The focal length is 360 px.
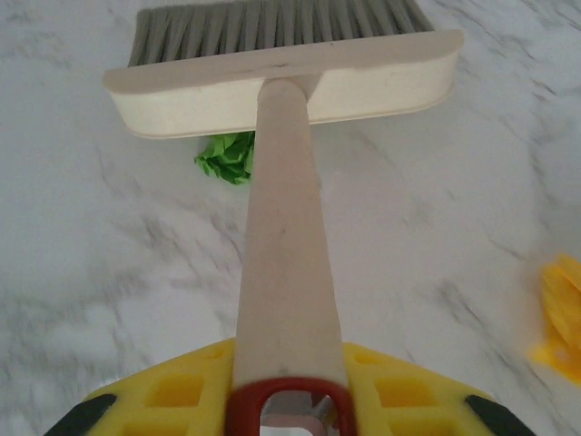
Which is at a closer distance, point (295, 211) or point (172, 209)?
point (295, 211)

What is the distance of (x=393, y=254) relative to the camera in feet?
0.581

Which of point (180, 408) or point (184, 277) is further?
point (184, 277)

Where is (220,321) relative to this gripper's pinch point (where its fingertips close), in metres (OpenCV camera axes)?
(-0.035, 0.013, 0.080)

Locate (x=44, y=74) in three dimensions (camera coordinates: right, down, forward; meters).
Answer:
(-0.139, -0.083, 0.200)

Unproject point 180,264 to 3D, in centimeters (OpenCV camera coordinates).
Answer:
(-5.5, 2.2, 17.9)

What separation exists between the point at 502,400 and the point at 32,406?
221 mm

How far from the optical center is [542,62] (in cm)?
19.4

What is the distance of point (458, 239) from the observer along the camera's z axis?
0.583ft

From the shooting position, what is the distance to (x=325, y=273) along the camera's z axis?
0.089 metres

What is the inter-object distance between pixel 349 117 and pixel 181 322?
12.5 centimetres

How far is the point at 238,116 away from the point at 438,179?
105 millimetres

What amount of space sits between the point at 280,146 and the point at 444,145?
10.9 cm

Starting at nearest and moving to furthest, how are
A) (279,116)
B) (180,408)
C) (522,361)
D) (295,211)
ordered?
(180,408), (295,211), (279,116), (522,361)

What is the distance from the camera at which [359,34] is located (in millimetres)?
167

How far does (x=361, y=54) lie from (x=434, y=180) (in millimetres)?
77

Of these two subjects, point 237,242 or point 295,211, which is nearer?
point 295,211

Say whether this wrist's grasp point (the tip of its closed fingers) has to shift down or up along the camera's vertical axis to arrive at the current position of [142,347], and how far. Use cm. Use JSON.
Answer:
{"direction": "down", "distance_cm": 2.5}

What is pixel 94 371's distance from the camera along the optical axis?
170 mm

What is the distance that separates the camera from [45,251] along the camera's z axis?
0.182 meters

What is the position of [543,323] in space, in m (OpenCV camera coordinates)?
(0.121, 0.049, 0.169)

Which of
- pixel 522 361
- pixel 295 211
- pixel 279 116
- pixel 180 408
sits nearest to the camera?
pixel 180 408

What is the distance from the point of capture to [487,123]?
0.188 m

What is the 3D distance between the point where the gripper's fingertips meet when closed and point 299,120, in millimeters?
81

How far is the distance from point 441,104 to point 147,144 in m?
0.159

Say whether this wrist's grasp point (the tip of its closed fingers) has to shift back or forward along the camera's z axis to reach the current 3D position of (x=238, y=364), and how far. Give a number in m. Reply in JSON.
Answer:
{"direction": "back", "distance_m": 0.020}

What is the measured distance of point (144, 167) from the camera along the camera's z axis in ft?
0.619
